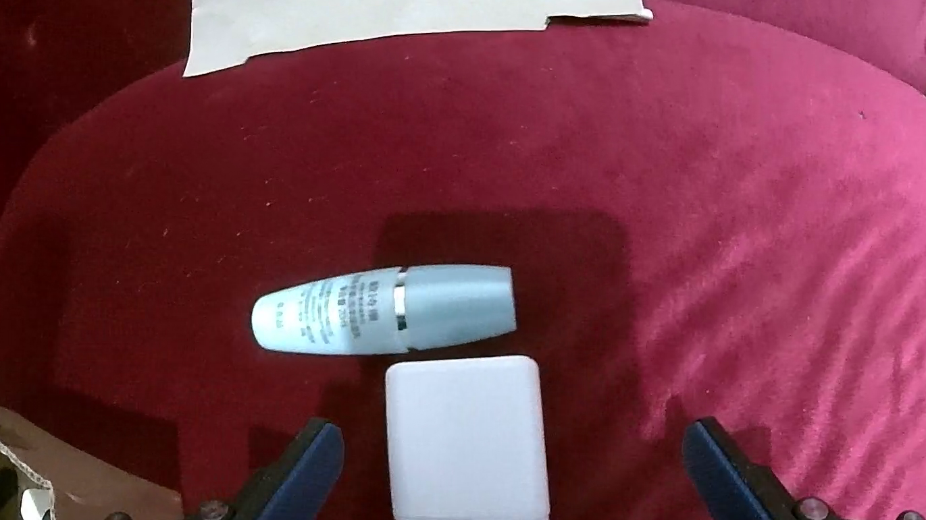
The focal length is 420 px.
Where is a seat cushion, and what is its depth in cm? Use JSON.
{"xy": [760, 272], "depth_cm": 14.5}
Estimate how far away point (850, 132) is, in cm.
17.8
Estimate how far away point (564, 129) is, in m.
0.17
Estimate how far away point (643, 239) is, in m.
0.15
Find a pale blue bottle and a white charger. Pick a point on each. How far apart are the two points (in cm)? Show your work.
Pale blue bottle: pixel (382, 316), depth ≈ 11.5 cm
White charger: pixel (467, 451), depth ≈ 10.2 cm
Offset in the image plane ≈ 4.3 cm
Depth offset = 11.5 - 10.2 = 1.3 cm
Straight-line distance = sqrt(offset in the image plane^2 + depth offset^2) = sqrt(4.3^2 + 1.3^2) = 4.5 cm
